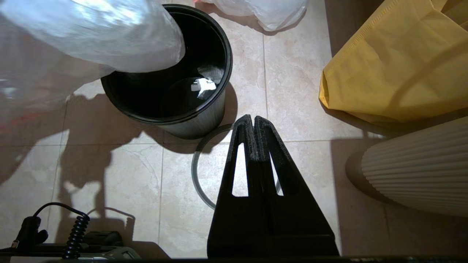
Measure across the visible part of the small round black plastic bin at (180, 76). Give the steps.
Actual size ≈ 24.2 cm
Endpoints: (142, 121), (221, 29)
Size in the image = √((221 - 142)² + (121 - 29)²) = 121 px
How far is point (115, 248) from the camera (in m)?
0.438
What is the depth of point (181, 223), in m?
0.631
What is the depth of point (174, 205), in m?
0.641
